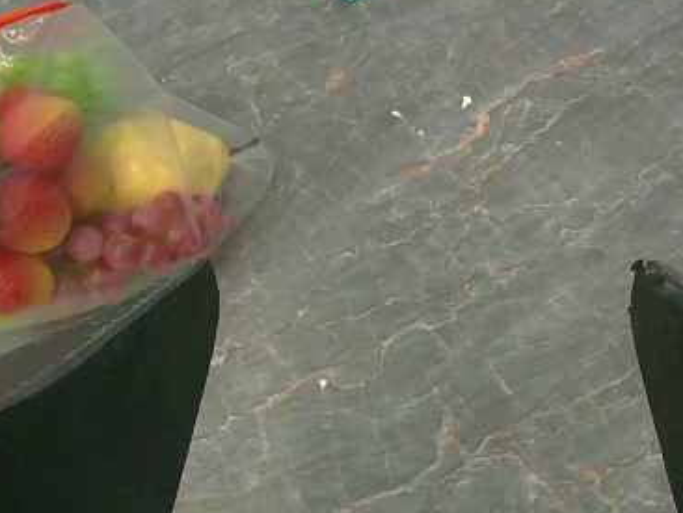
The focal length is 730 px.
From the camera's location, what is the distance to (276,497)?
1.286 ft

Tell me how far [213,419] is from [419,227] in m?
0.159

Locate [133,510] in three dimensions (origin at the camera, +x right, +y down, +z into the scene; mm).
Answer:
(-31, 38, 116)

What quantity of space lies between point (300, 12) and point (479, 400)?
32.7 centimetres

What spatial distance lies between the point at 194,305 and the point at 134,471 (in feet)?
0.111

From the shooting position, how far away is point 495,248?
0.422 metres

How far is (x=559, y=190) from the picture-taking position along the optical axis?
42.8cm

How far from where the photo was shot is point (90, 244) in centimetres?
39.0

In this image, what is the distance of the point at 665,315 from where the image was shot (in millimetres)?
125

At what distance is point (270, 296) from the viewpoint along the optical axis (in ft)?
1.460

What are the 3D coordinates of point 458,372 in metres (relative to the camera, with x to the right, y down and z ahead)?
(0.064, 0.063, 0.396)

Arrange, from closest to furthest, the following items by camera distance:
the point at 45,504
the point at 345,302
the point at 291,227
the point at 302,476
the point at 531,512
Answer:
the point at 45,504 < the point at 531,512 < the point at 302,476 < the point at 345,302 < the point at 291,227

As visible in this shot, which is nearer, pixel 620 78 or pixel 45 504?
pixel 45 504

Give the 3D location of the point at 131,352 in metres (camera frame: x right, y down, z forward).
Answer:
(-0.031, 0.014, 0.113)

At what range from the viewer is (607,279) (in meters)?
0.396

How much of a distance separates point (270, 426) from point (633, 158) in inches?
10.37

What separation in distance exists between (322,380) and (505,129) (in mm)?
194

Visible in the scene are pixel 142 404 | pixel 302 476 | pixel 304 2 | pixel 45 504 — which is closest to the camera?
pixel 45 504

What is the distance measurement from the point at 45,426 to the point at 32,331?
0.404 metres

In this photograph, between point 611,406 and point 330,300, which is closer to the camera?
point 611,406

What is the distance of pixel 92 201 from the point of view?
388 mm

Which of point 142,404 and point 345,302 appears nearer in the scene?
point 142,404

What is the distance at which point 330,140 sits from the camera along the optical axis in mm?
487
